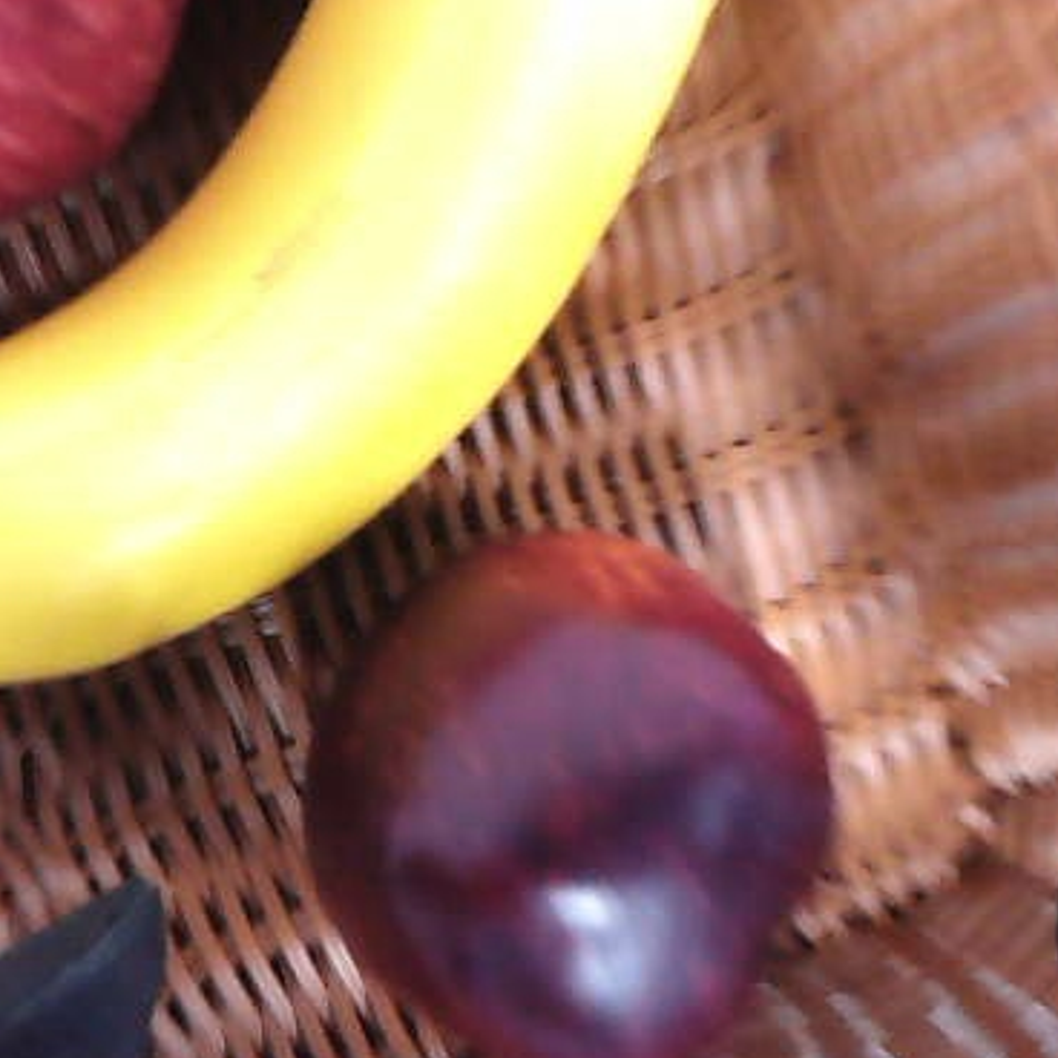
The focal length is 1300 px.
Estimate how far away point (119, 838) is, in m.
0.19
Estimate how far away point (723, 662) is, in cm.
13.7
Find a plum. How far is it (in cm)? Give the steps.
Position in the image: (576, 809)
Opposite edges: (435, 1019), (701, 582)
Size in pixels = √((701 − 435)² + (1019 − 582)²) = 512 px
True size ≈ 5.6 cm
Distance from the camera = focal length × true size ÷ size in pixels = 1300 × 5.6 ÷ 512 = 14.2 cm
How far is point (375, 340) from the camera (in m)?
0.15
